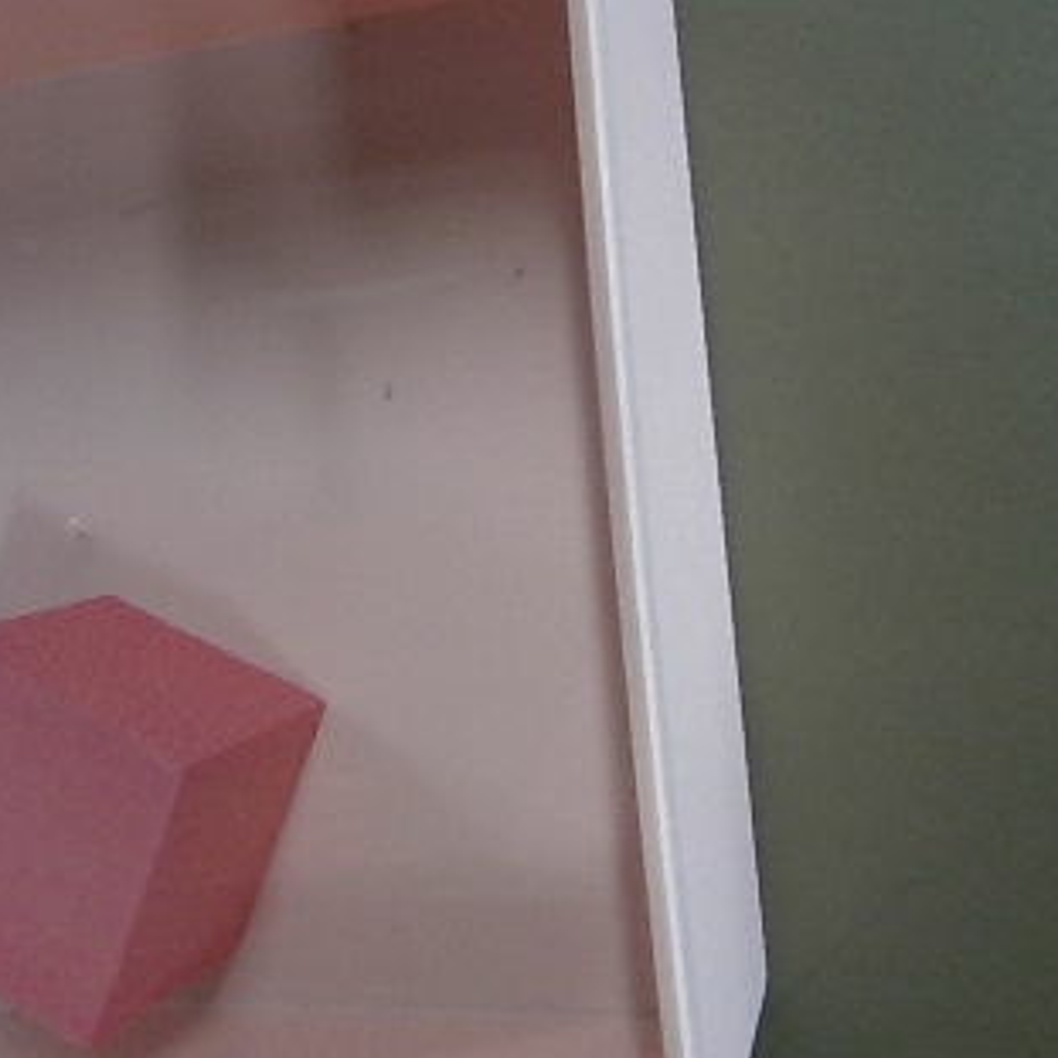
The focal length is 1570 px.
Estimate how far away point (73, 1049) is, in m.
0.350
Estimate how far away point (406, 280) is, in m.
0.352
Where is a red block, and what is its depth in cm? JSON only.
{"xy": [83, 814], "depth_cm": 30.5}
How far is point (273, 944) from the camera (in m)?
0.361
